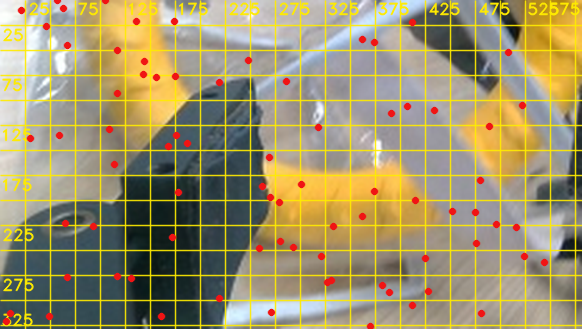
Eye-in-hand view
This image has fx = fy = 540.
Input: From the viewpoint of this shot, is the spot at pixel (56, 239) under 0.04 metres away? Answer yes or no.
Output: No.
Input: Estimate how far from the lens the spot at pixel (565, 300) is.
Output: 0.363 metres.
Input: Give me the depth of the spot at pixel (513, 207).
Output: 0.211 metres.
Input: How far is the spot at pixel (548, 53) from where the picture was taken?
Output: 0.253 metres.
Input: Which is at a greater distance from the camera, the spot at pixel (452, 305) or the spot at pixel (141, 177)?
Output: The spot at pixel (452, 305).
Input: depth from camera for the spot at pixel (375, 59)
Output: 0.197 metres.
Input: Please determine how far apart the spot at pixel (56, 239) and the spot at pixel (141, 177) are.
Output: 0.013 metres.
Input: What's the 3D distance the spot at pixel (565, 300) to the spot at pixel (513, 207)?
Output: 0.199 metres.
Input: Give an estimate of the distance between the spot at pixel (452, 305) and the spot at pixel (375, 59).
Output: 0.188 metres.
